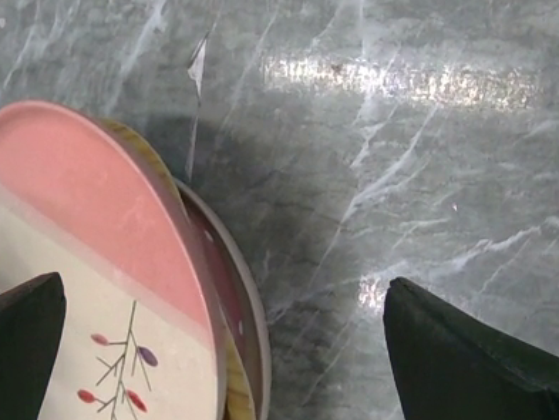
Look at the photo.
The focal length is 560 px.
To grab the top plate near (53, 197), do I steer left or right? To grasp the top plate near (53, 197), the jaws have to slide left.
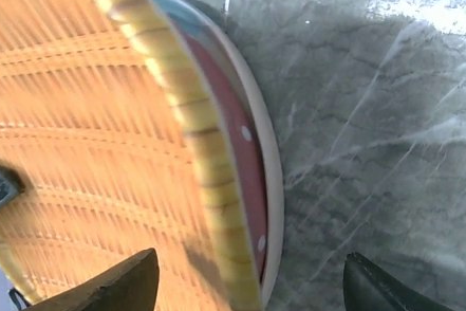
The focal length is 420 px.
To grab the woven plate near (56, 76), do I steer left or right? To grasp the woven plate near (56, 76), the jaws have to slide left.
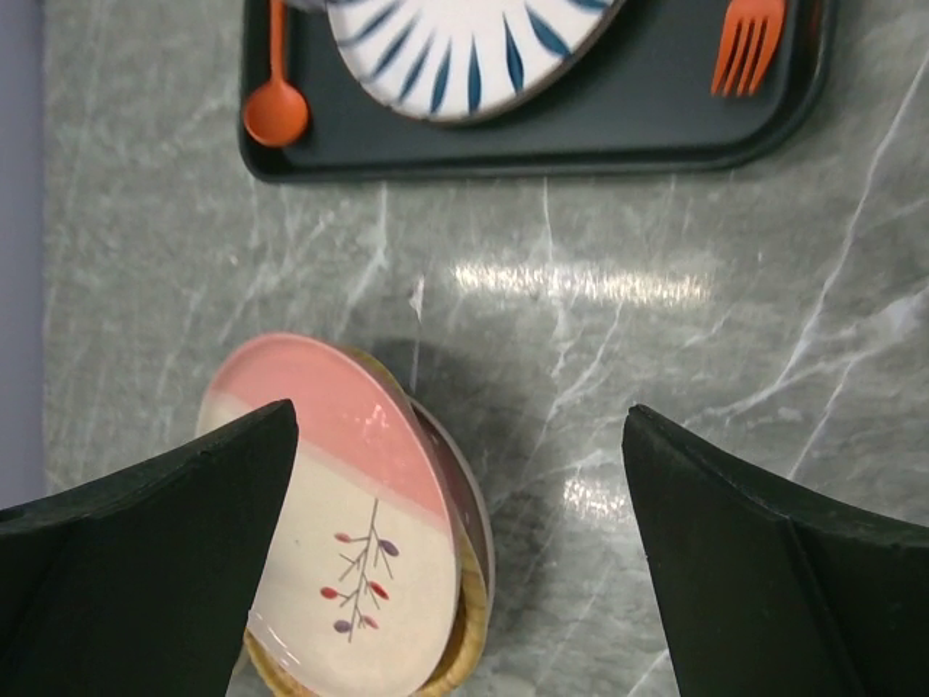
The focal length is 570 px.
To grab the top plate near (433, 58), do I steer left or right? To grasp the top plate near (433, 58), the jaws have to slide left.
